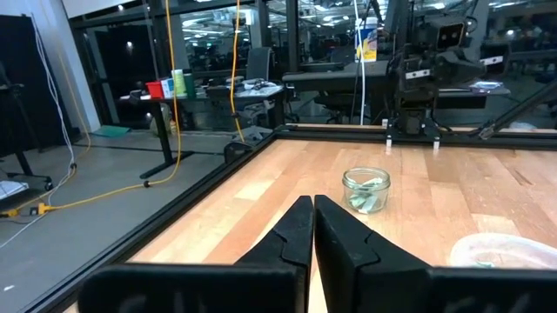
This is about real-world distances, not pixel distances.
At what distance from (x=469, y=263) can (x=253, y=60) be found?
11.518ft

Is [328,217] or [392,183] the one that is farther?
[392,183]

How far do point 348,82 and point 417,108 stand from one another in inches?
17.27

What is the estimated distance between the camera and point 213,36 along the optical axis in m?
3.773

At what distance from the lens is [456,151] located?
63.3 centimetres

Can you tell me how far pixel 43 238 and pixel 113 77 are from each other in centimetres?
317.0

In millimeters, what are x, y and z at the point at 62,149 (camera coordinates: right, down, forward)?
(-3218, -155, 4098)

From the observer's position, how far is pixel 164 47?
3.888 m

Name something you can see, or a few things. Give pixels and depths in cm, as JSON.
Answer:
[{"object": "pale green packet", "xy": [368, 193], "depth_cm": 42.5}]

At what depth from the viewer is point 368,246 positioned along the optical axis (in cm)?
6.5

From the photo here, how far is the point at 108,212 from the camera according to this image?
2.285 m

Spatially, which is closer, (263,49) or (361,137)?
(361,137)

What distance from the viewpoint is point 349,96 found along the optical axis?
1.204 metres

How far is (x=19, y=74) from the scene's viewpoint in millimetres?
3542

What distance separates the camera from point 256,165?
64.5cm

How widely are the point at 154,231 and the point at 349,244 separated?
0.404 metres

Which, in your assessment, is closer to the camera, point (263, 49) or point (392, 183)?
point (392, 183)

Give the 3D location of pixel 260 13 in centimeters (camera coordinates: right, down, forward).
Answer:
(-26.5, -188.7, 361.6)
